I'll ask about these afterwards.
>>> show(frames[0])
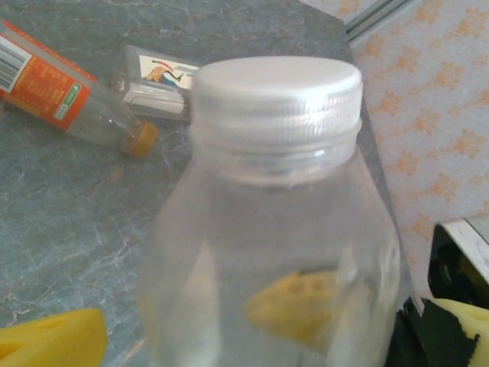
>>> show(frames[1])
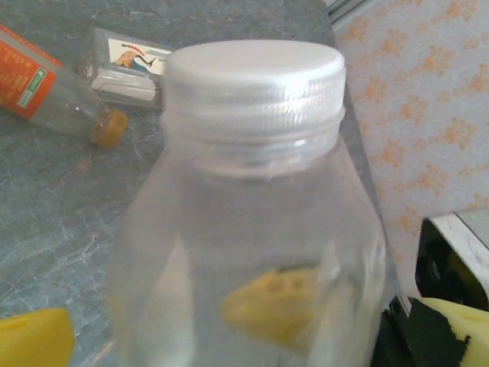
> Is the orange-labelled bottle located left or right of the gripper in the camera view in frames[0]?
Left.
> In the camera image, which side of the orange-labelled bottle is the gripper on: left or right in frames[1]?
Right.
